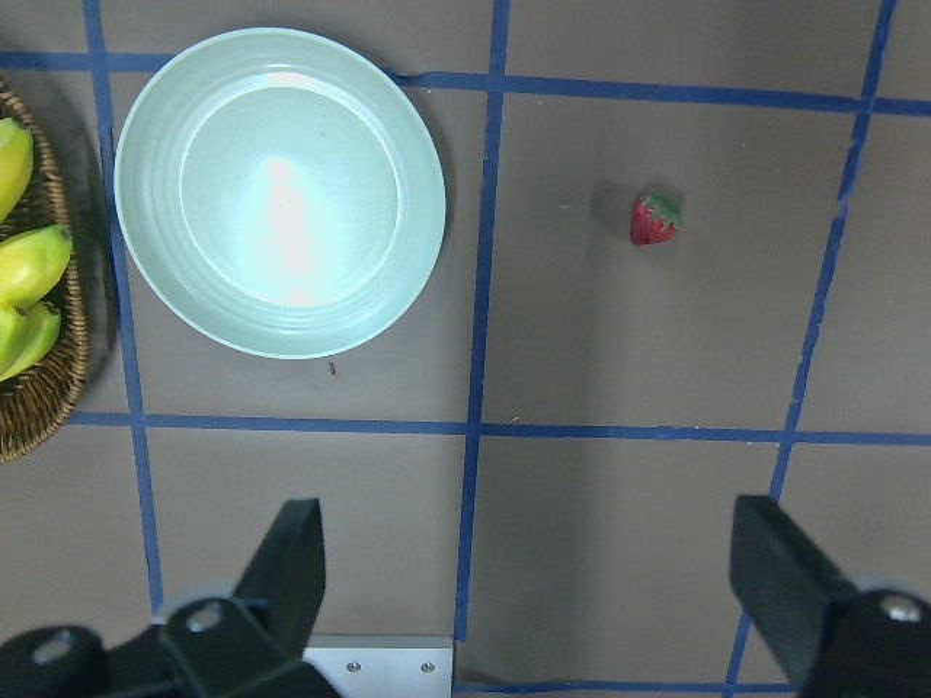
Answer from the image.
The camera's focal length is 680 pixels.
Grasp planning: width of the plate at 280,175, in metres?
roughly 0.195 m
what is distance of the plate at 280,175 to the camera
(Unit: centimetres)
roughly 42.2 cm
